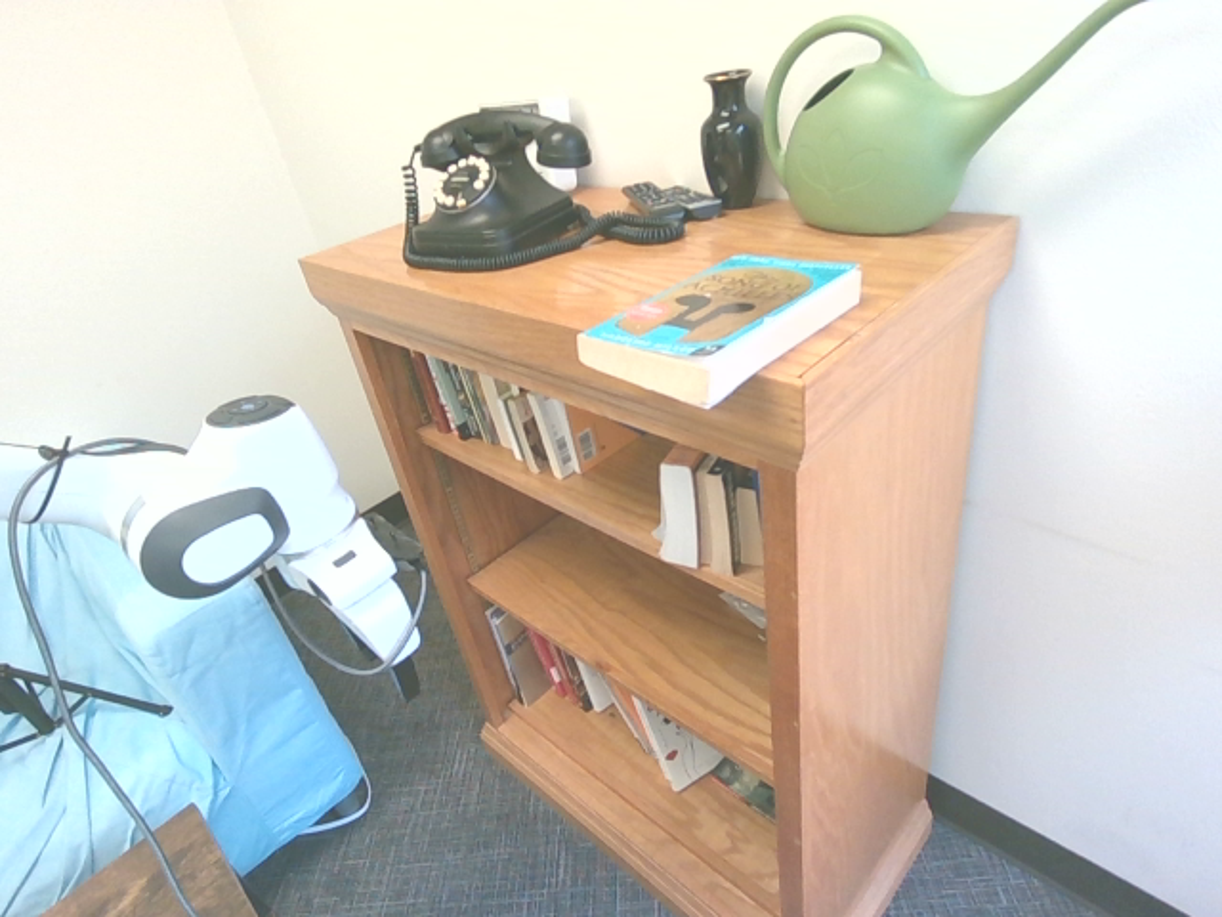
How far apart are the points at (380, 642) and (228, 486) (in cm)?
19.1
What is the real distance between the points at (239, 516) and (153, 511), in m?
0.062
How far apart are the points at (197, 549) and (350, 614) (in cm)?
13.9
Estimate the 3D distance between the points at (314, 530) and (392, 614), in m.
0.103
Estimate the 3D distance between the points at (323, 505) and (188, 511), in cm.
10.9
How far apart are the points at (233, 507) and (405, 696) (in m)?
0.293
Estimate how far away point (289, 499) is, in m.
0.632
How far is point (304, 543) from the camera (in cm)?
65.9
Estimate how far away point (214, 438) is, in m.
0.600
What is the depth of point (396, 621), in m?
0.679
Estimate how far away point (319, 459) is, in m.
0.646
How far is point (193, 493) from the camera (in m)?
0.586
